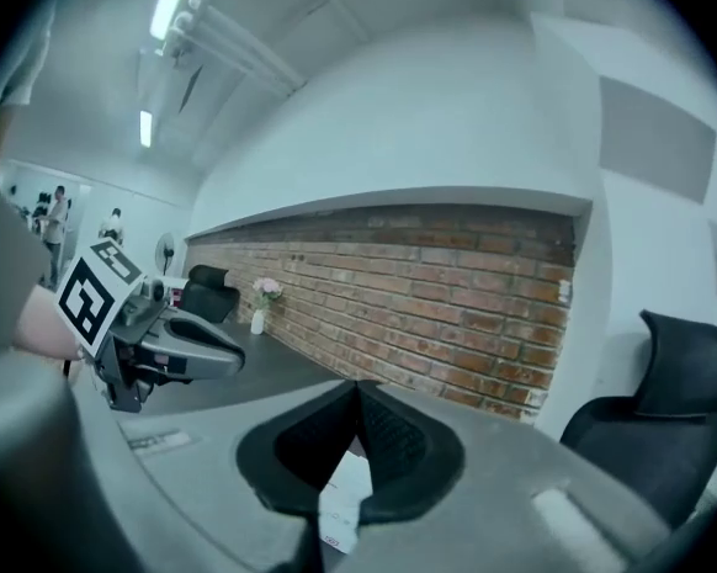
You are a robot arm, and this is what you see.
[INFO] point <219, 291> minus point <301, 228> depth: 22.9 cm
[INFO] camera range to point <242, 281>: 131.3 cm
[INFO] camera-to-point <410, 259> distance: 63.4 cm
[INFO] point <299, 199> depth (from camera): 80.2 cm
[INFO] measured depth of point <493, 282>: 48.2 cm
[INFO] range to point <437, 123>: 48.1 cm
